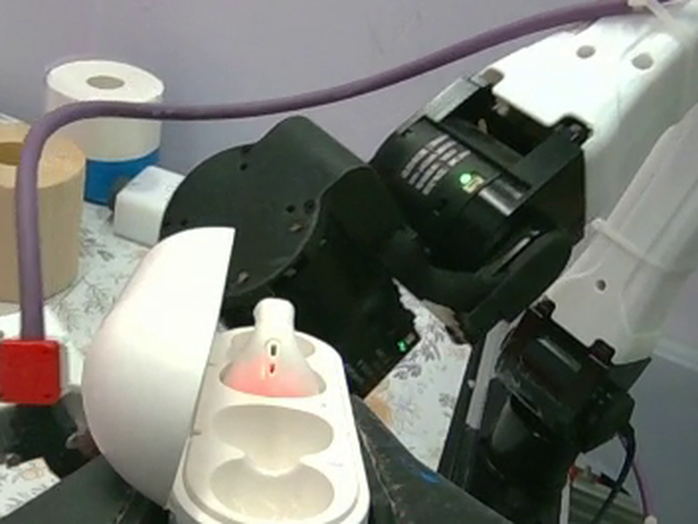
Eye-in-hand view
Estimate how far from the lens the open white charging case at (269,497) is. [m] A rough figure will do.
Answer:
0.09 metres
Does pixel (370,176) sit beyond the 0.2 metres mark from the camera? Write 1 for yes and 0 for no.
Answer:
1
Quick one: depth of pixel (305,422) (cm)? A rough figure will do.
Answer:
10 centimetres
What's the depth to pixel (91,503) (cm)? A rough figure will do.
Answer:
9 centimetres
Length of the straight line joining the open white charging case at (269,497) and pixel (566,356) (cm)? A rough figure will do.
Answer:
44 centimetres
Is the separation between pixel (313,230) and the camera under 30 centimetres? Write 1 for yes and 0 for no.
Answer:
1
